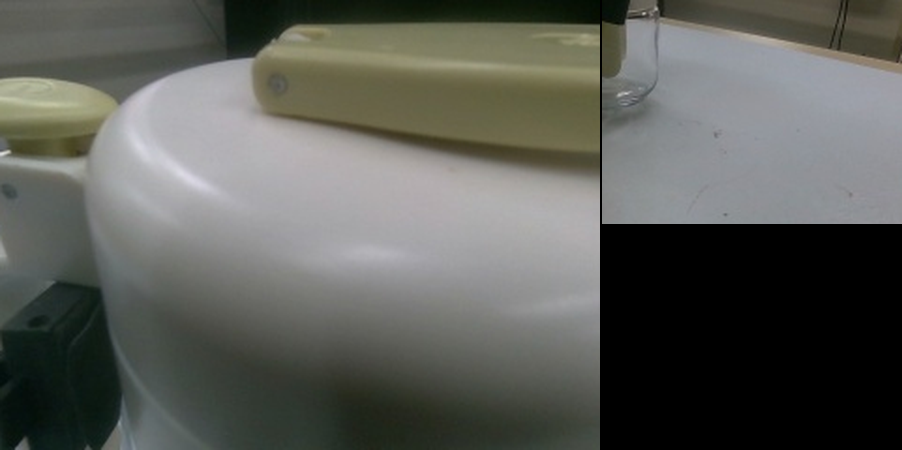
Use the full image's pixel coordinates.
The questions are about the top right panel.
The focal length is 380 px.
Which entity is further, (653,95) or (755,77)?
(755,77)

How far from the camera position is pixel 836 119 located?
0.32m

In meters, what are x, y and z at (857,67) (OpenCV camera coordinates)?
(0.111, -0.047, 0.432)

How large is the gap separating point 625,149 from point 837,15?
4.468 feet

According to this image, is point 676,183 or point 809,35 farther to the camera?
point 809,35

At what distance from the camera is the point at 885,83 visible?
0.40 metres

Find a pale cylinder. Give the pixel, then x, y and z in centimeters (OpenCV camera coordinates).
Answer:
(608, 46), at (-9.7, -4.5, 25.3)

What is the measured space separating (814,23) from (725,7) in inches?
14.95

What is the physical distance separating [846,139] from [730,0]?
56.07 inches

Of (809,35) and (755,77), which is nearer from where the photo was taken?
(755,77)

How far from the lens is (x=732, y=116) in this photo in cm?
31.0

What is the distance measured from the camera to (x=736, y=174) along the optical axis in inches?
9.41

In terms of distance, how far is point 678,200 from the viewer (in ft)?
0.70

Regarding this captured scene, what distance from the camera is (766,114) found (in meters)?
0.32

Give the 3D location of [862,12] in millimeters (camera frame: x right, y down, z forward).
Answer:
(391, -353, 1477)

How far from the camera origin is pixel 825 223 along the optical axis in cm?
20.7

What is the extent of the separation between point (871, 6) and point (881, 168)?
131.1 cm

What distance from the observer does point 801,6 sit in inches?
60.33
